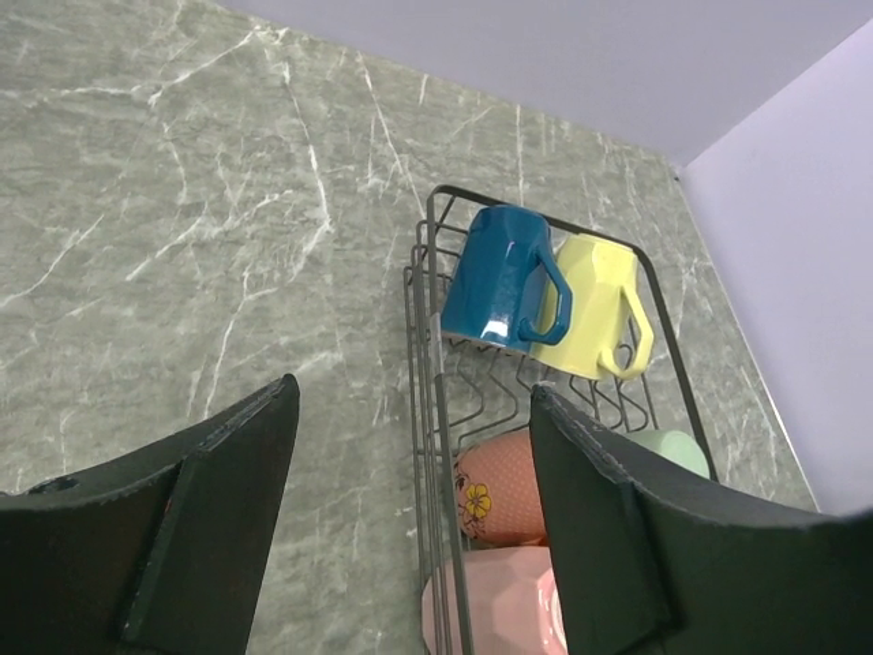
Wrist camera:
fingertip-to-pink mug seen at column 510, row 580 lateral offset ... right by 50 mm
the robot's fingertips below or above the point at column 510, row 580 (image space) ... above
